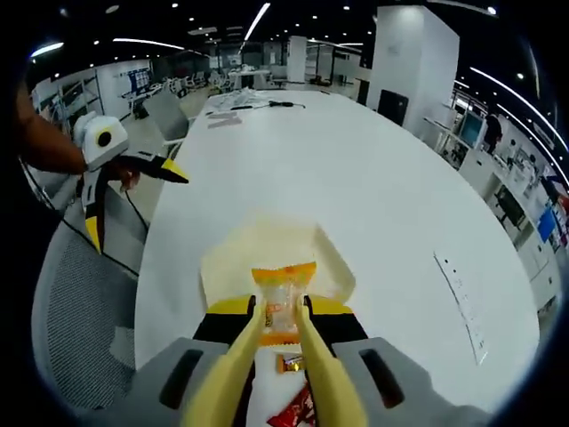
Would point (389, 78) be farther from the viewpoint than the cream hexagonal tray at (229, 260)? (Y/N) Y.
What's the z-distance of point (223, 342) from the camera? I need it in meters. 0.061 meters or so.
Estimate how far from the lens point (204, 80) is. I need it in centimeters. Estimated at 485.8 centimeters.
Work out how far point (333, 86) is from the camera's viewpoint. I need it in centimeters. Point (333, 86) sits about 498.5 centimeters away.
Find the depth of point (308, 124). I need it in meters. 0.725 meters.
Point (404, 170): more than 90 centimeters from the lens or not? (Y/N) N.
